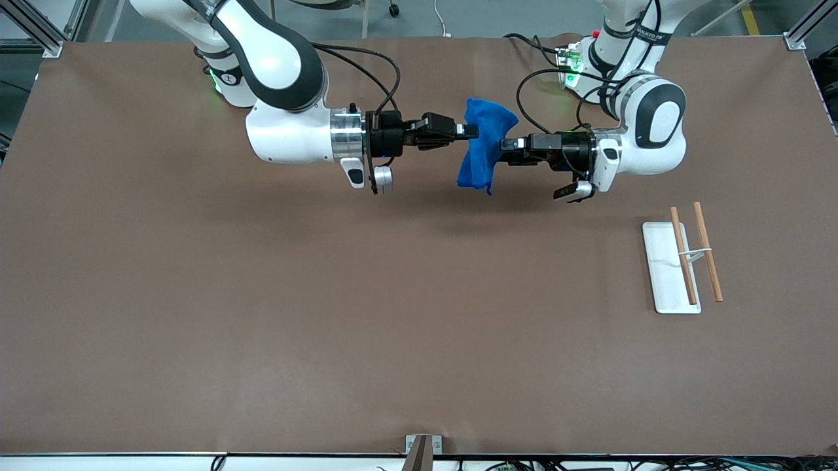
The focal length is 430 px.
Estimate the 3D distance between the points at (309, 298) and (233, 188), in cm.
40.4
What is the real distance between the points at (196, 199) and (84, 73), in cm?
62.5
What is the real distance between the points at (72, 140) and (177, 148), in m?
0.315
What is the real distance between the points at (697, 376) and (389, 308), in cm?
75.3
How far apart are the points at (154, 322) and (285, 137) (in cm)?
73.2
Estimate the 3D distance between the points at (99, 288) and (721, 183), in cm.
169.8
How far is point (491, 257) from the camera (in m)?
1.123
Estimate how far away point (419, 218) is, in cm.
117.1
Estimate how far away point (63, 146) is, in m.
1.268
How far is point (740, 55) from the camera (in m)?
1.345
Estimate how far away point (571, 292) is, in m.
1.087
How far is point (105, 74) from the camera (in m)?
1.353
